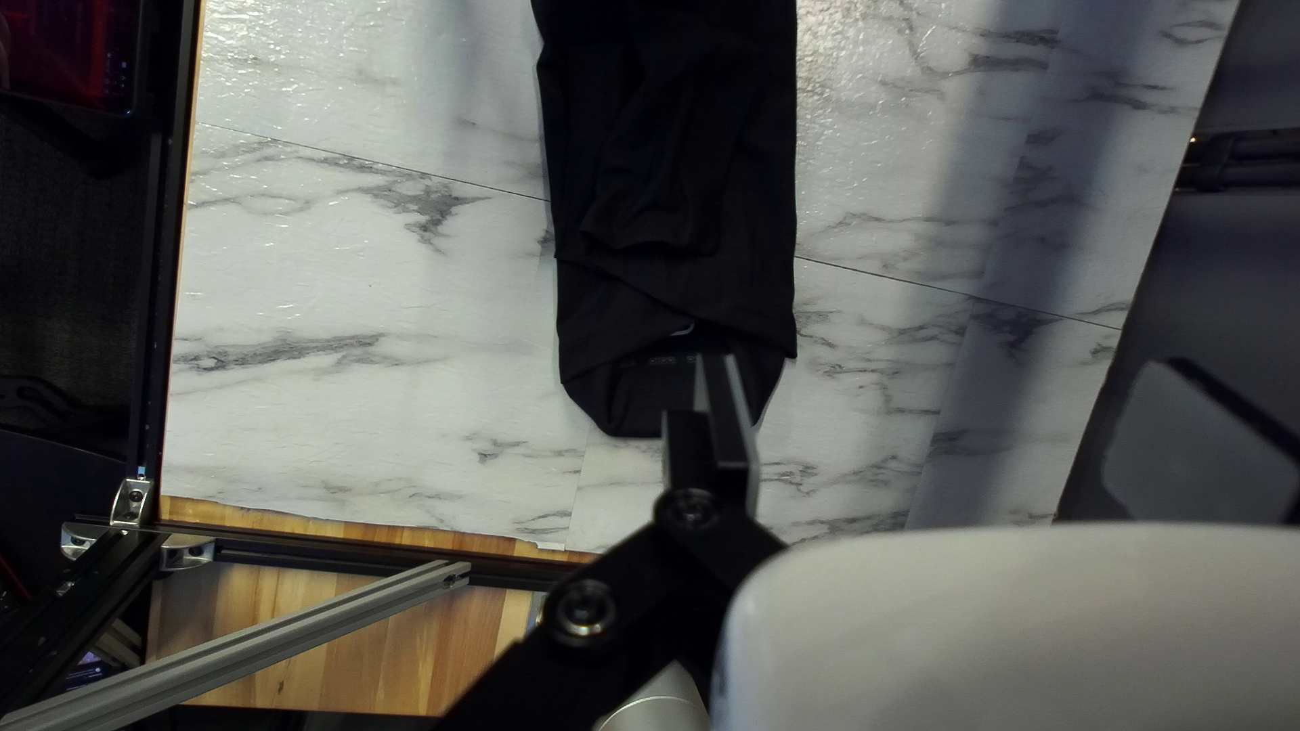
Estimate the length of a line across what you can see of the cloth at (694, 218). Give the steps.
Physical size ≈ 18.7 cm
Edge pixels: (552, 218), (794, 218)
Apparent size = 794 − 552 = 242 px
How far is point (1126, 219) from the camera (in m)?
0.622
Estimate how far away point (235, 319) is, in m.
0.508
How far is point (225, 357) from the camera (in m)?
0.513
